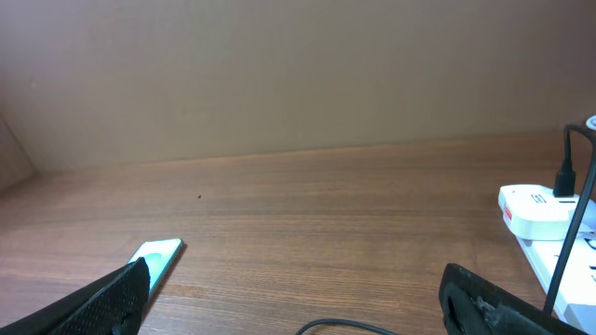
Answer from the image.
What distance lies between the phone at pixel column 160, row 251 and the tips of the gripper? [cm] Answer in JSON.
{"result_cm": 38.3}
